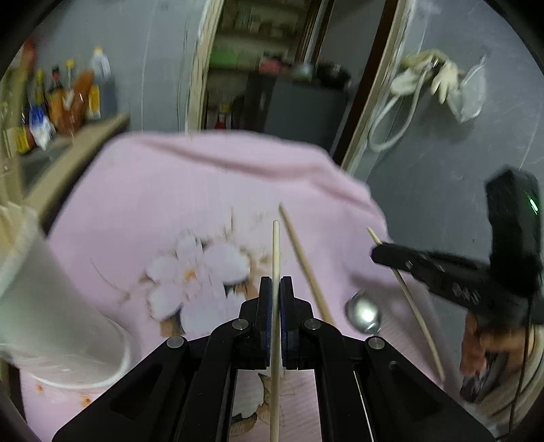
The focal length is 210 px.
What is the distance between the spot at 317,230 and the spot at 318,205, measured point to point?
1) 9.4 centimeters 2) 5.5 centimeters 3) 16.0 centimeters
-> 2
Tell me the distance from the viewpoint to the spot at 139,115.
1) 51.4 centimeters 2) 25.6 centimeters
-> 1
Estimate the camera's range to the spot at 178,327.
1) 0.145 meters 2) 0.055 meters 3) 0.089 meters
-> 1
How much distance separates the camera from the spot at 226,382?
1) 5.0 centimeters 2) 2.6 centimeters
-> 1
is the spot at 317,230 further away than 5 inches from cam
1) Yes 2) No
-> 1
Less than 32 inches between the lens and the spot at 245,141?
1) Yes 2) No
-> 1
